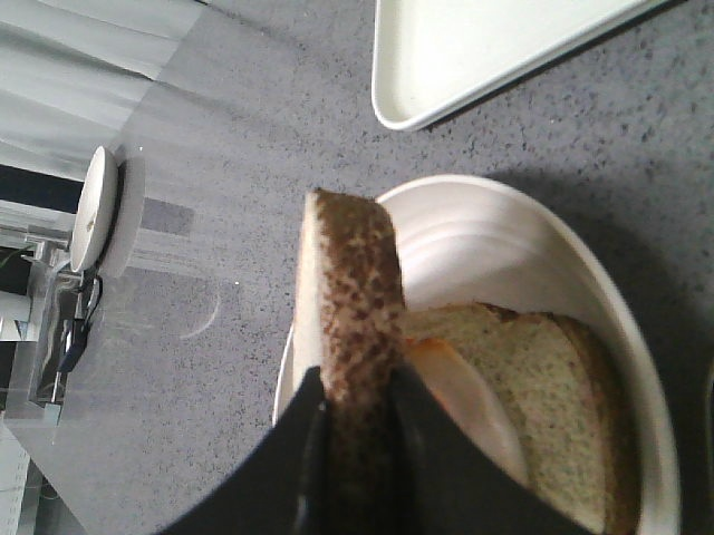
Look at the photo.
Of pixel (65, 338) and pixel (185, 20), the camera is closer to pixel (185, 20).
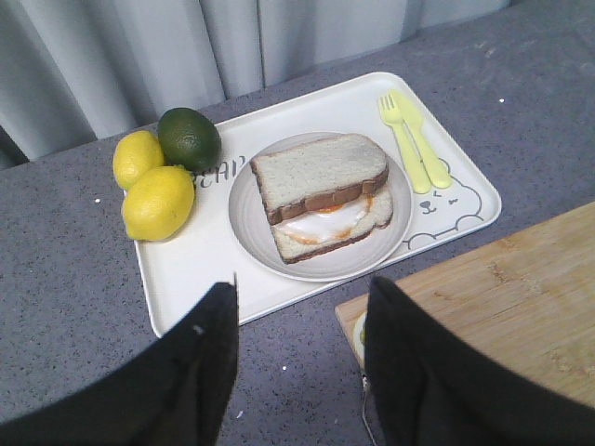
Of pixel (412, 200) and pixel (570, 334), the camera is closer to pixel (570, 334).
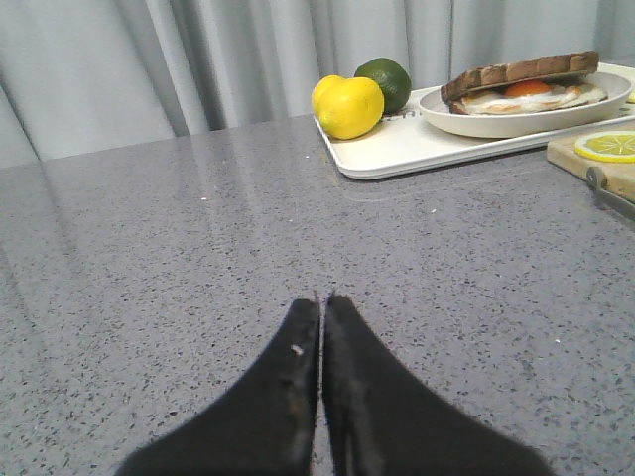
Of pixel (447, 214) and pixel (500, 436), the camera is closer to pixel (500, 436).
